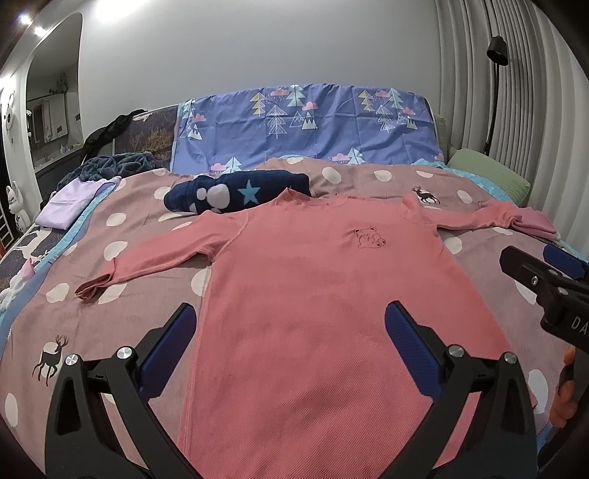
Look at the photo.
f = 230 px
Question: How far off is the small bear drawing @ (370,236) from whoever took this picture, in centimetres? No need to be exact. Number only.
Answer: 38

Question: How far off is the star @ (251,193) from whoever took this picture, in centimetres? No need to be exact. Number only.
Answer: 51

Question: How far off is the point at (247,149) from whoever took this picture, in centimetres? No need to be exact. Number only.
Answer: 105

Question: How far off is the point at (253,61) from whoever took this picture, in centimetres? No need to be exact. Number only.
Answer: 102

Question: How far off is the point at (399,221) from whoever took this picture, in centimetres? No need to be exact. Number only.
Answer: 40

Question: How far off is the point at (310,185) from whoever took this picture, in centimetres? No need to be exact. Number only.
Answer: 71

